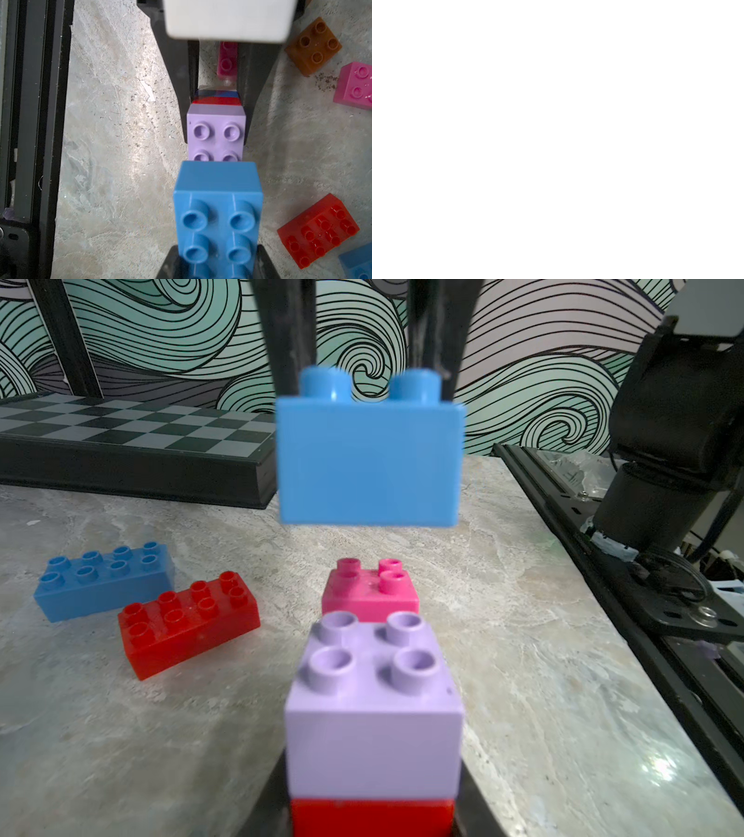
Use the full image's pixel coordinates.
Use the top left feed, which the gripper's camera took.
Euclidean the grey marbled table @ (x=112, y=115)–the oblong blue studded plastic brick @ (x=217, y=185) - 7 inches.
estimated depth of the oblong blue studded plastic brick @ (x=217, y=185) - 3 inches.
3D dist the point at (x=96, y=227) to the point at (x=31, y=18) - 8 inches.
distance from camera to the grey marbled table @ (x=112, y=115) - 9 inches.
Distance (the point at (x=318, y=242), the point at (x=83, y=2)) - 12 inches.
